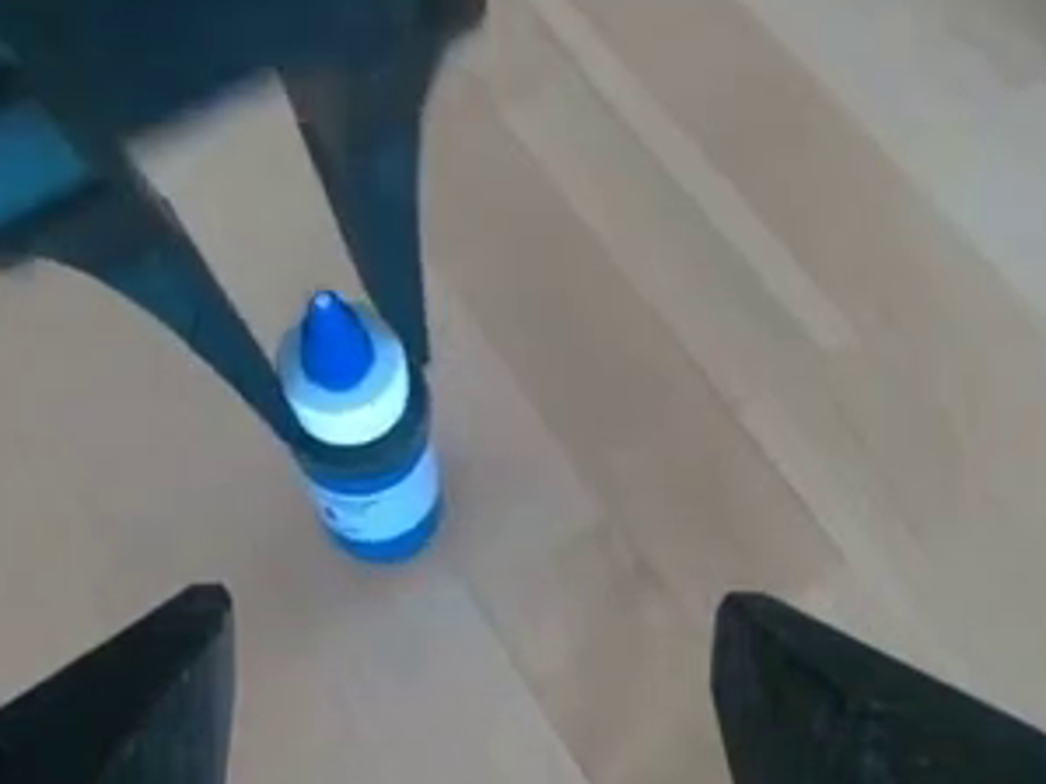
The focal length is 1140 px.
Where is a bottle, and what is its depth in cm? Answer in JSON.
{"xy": [358, 400], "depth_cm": 23.7}
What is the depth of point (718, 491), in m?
0.32
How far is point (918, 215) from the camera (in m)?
0.35
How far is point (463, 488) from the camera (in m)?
0.33
